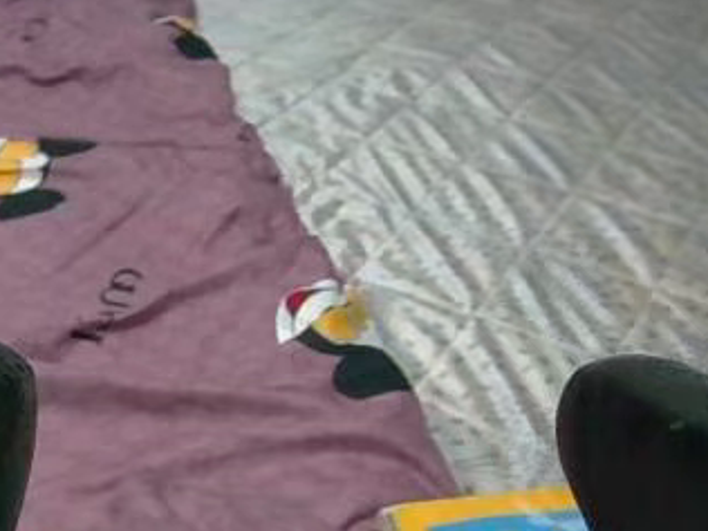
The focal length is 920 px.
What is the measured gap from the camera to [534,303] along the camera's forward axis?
661 mm

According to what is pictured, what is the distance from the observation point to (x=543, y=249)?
714 mm

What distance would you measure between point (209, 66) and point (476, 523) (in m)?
0.559

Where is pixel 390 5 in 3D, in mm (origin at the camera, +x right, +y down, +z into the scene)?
(40, -304, 1107)

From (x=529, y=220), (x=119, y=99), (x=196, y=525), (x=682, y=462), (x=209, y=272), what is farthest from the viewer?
(x=119, y=99)

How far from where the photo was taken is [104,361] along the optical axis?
1.816ft

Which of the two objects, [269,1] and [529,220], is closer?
[529,220]

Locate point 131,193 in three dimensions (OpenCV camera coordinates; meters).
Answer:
(-0.178, -0.057, 0.714)

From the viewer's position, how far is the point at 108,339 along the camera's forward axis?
574 mm

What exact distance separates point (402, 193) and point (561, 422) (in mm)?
664

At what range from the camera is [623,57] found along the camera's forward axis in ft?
3.345

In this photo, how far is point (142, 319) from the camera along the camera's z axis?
0.592 meters

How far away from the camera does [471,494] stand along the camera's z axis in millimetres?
521

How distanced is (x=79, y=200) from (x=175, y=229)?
3.58 inches

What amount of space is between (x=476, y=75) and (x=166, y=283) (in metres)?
0.466

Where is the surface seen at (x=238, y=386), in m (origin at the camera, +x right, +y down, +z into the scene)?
(-0.070, 0.073, 0.536)

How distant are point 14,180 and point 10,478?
685 mm

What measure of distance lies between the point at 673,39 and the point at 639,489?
1.067 metres

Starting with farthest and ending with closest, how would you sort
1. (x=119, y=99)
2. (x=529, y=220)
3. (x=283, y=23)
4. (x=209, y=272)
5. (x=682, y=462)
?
(x=283, y=23)
(x=119, y=99)
(x=529, y=220)
(x=209, y=272)
(x=682, y=462)

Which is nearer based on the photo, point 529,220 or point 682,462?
point 682,462

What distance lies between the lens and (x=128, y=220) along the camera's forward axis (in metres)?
0.683

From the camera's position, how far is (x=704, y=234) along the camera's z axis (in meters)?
0.747

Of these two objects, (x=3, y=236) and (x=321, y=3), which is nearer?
(x=3, y=236)
